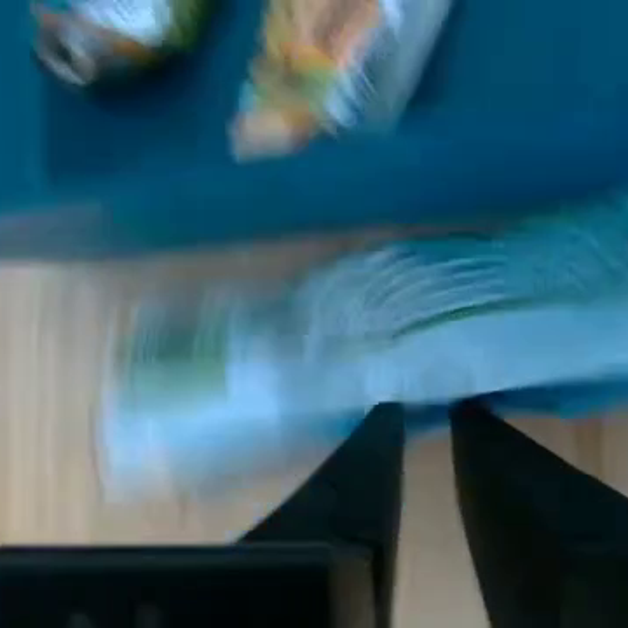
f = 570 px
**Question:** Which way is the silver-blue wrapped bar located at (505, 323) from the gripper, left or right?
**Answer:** right

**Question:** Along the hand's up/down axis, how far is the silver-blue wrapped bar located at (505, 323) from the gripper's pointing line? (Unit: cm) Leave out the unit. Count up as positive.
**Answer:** +2.1

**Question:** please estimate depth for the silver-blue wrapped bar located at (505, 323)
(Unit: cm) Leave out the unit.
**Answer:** 9.9

